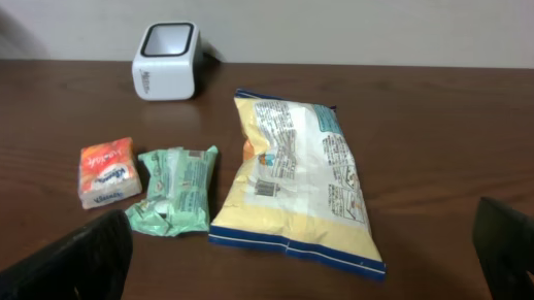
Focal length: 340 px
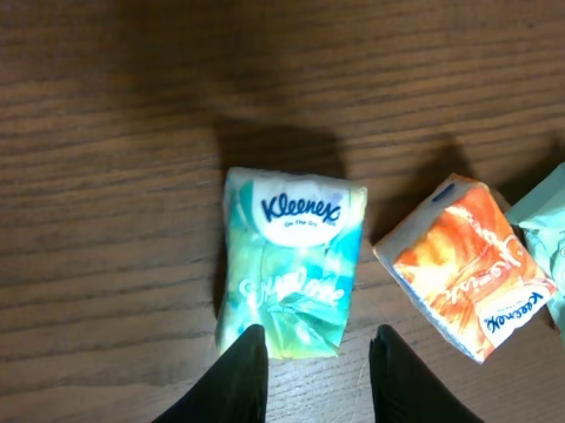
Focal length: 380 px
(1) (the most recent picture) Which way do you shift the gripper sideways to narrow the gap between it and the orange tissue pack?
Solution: Right
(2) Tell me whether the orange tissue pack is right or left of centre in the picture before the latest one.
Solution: Left
